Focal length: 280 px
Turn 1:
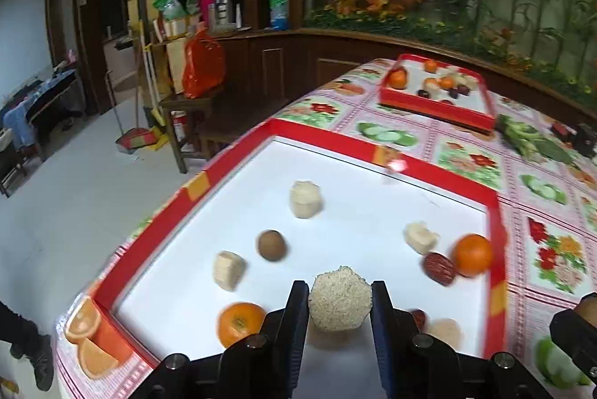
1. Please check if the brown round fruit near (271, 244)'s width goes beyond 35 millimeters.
no
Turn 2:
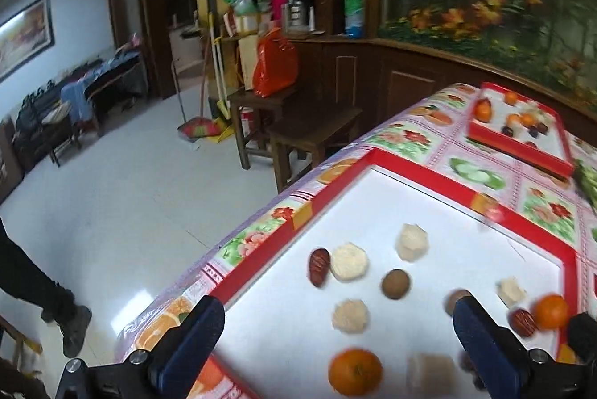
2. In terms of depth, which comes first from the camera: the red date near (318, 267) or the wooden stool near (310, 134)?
red date
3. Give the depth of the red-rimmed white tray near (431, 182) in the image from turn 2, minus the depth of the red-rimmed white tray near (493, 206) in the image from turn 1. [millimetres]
39
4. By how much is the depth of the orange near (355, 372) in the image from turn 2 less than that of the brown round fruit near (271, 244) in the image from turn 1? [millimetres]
46
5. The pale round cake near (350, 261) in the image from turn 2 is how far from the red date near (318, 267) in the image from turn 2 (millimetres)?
24
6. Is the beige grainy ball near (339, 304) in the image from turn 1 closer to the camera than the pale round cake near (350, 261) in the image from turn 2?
yes
